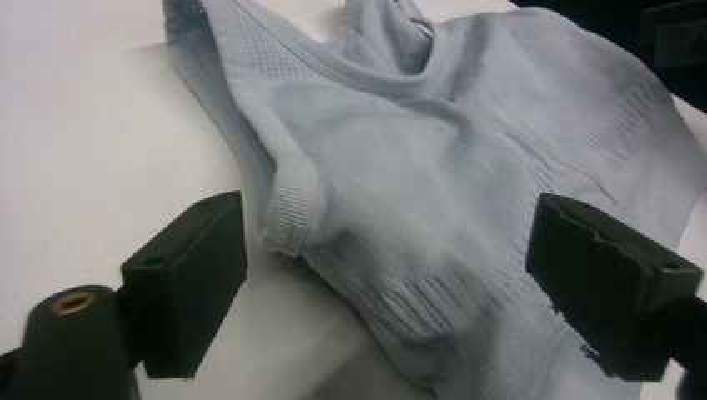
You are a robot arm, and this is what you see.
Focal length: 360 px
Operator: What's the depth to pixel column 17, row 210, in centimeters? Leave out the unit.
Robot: 14.9
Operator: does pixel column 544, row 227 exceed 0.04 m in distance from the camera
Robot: Yes
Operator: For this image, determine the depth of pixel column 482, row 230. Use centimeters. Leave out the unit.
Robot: 16.3
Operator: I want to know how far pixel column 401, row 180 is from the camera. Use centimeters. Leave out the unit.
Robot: 16.8
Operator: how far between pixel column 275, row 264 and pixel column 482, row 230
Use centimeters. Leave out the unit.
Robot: 9.3
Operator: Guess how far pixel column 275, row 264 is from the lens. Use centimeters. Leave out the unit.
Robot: 16.0
